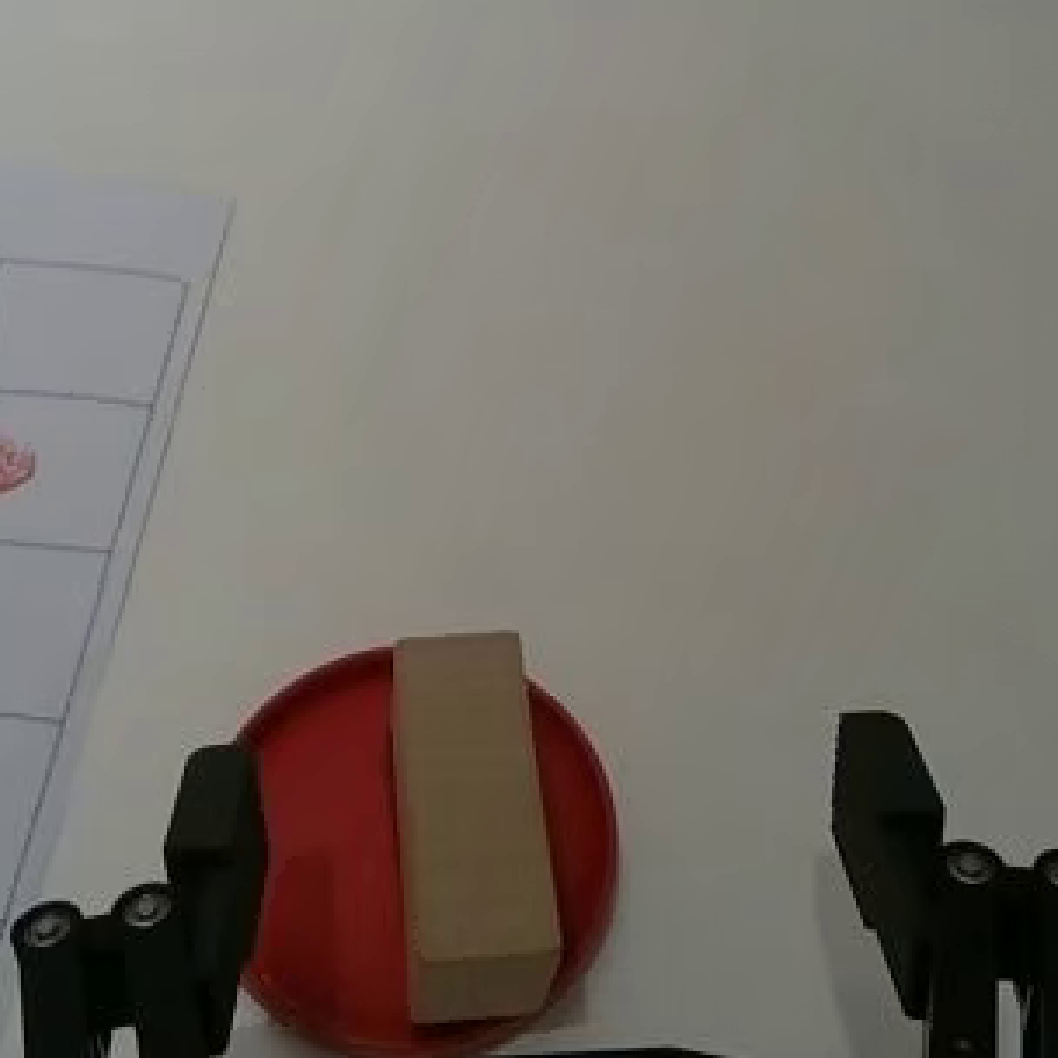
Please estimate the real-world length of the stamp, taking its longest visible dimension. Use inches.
2.1

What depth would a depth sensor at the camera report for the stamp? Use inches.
7.4

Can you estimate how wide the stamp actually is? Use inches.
0.8

